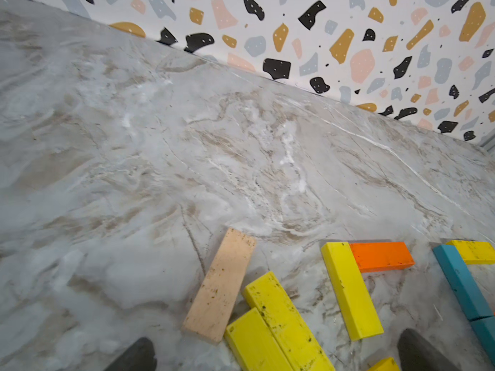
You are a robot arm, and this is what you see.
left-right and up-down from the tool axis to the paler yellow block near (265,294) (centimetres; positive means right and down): [-0.2, 6.3]
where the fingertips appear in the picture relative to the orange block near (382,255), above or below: below
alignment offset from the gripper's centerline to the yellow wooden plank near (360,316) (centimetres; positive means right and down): [8.6, 9.2]
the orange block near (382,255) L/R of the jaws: right
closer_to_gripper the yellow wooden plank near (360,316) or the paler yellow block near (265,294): paler yellow block
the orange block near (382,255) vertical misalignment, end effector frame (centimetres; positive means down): 7.9
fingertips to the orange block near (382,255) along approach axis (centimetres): 16.2
